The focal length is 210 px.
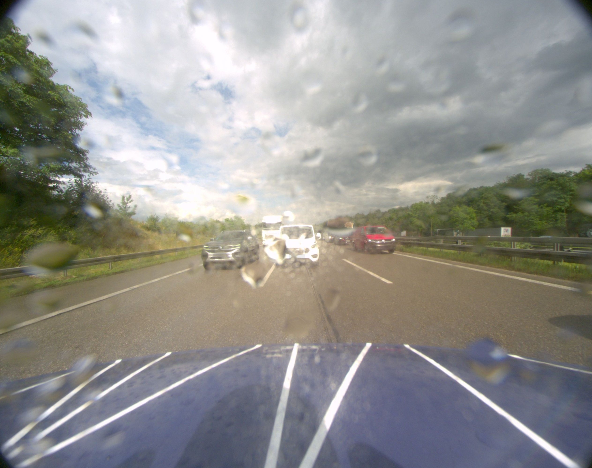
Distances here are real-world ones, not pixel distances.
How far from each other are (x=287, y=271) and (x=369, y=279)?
357 cm

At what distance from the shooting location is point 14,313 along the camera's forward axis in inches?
201

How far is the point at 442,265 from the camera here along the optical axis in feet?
31.4

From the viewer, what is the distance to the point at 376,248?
13.8 m

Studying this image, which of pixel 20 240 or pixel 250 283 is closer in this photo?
pixel 250 283

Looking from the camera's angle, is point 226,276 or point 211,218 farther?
point 211,218

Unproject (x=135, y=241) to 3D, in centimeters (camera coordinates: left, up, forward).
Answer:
(1425, -64, 1905)

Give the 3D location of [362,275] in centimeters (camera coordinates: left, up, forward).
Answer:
(-252, -157, 799)

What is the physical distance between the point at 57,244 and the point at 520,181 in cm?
10895

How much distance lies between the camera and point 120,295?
20.6 feet

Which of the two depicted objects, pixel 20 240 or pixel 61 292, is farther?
pixel 20 240

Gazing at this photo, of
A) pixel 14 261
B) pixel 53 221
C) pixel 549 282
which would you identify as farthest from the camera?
pixel 53 221

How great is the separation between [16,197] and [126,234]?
709cm

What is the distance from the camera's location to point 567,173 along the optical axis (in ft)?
199

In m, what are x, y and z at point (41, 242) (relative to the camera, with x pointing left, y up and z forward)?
(12.93, -0.46, 10.93)

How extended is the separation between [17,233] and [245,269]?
11.2 metres

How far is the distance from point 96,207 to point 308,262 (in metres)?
17.5

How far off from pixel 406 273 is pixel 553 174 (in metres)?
93.6

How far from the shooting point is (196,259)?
1539 cm

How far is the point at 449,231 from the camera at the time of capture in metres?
76.9

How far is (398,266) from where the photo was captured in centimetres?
969

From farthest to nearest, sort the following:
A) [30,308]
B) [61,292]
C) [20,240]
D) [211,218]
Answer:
[211,218] → [20,240] → [61,292] → [30,308]

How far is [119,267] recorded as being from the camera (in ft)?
36.4
